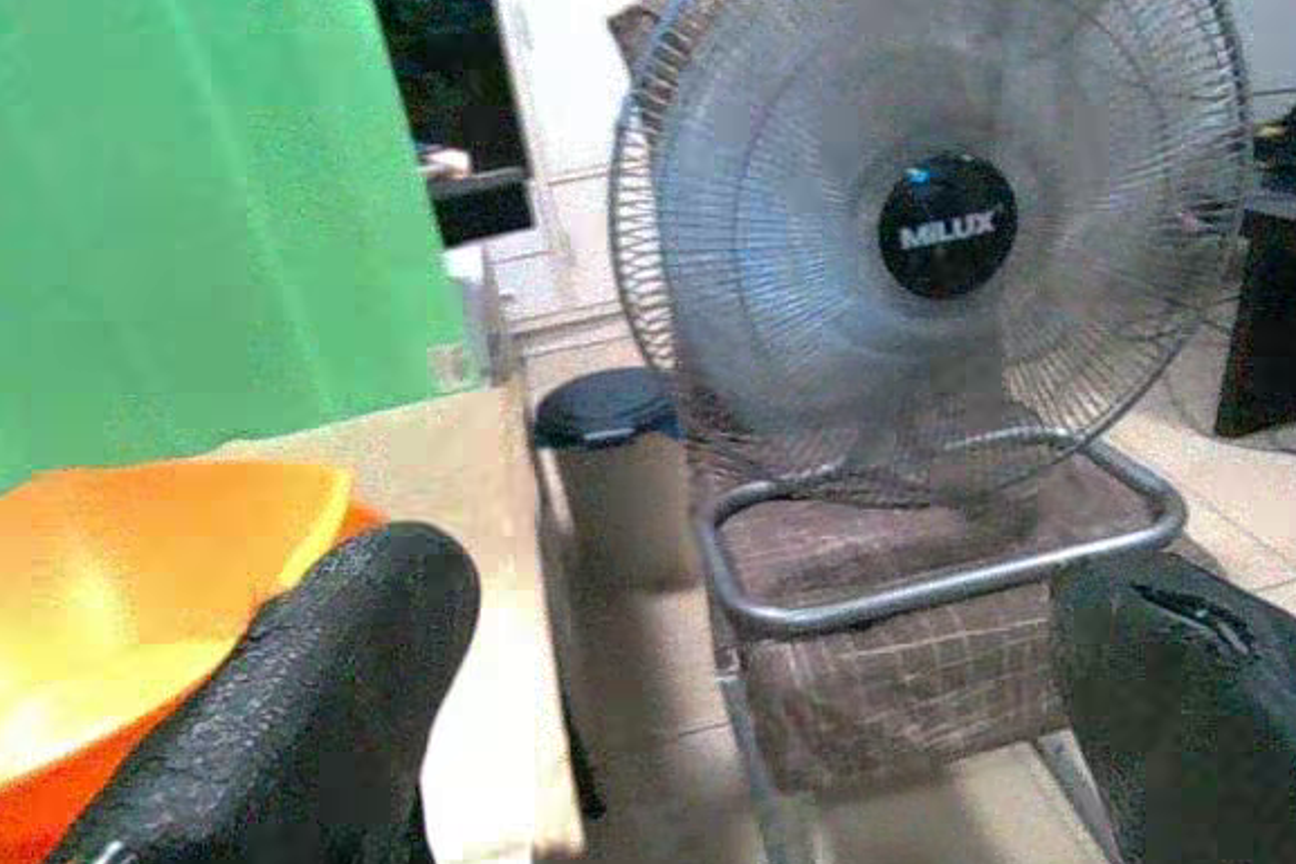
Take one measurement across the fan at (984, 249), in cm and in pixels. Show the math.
Actual size ≈ 41.2 cm
Edge pixels: (614, 249), (1231, 249)
Apparent size = 1231 − 614 = 617 px
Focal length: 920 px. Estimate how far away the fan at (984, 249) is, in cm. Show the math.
Distance from the camera = focal length × actual size ÷ apparent size = 920 × 41.2 ÷ 617 = 61.4 cm
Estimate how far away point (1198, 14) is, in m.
0.556
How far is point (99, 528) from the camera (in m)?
0.352
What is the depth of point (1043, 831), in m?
0.907
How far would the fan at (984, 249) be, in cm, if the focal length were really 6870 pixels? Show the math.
Distance from the camera = focal length × actual size ÷ apparent size = 6870 × 41.2 ÷ 617 = 458.7 cm
